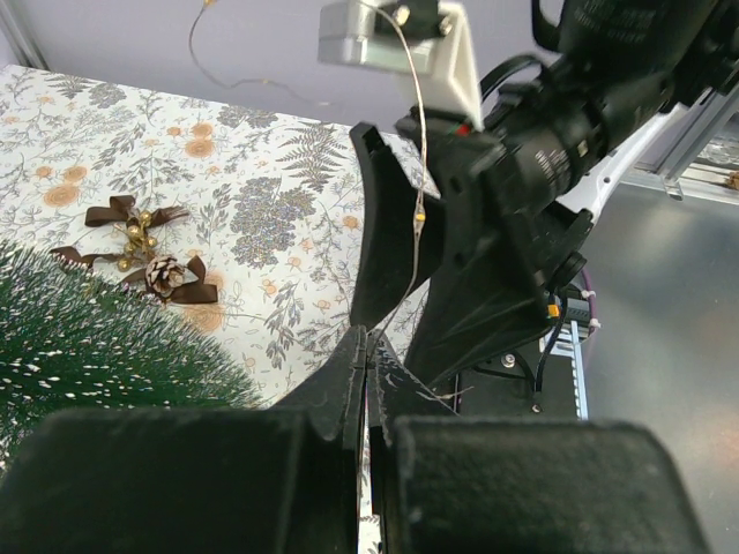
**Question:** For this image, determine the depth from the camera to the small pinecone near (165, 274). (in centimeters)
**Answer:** 46.3 cm or so.

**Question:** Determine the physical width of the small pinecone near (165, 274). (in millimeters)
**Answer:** 36 mm or so.

